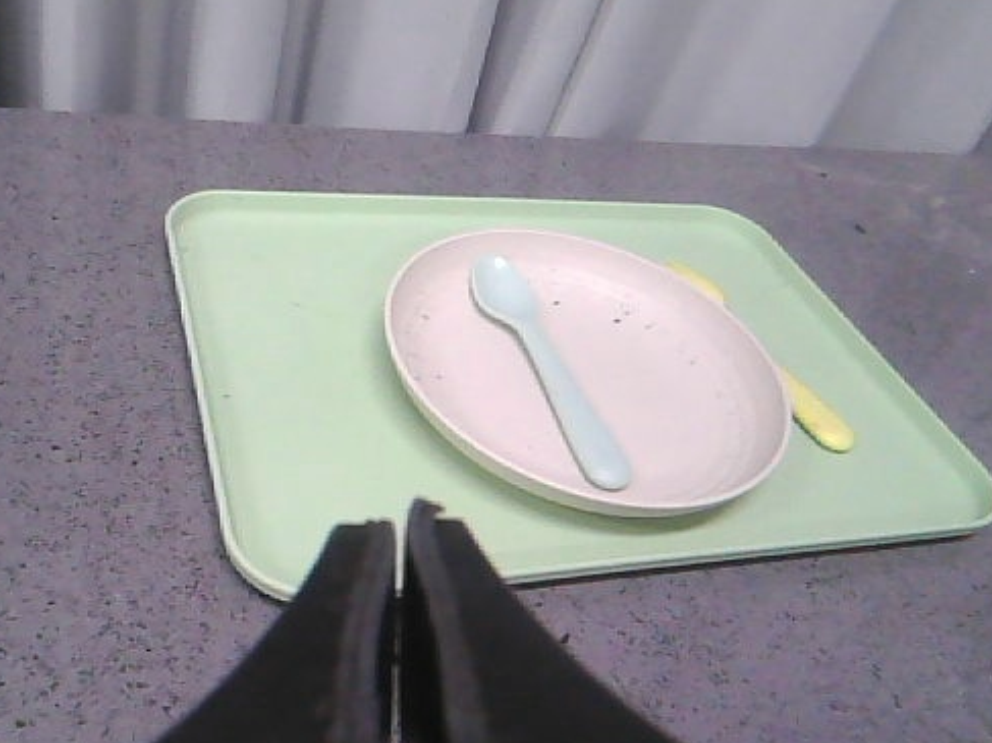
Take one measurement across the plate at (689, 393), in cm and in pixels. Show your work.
Actual span ≈ 19.4 cm
Opposite edges: (388, 298), (783, 450)
Apparent span = √((783 − 388)² + (450 − 298)²) = 423 px
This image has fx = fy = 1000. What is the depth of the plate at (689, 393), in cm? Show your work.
Distance = focal length × actual span / apparent span = 1000 × 19.4 / 423 = 45.9 cm
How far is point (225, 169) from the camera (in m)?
0.59
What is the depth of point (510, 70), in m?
0.69
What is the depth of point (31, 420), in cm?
41.0
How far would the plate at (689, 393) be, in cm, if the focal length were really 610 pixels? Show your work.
Distance = focal length × actual span / apparent span = 610 × 19.4 / 423 = 28.0 cm
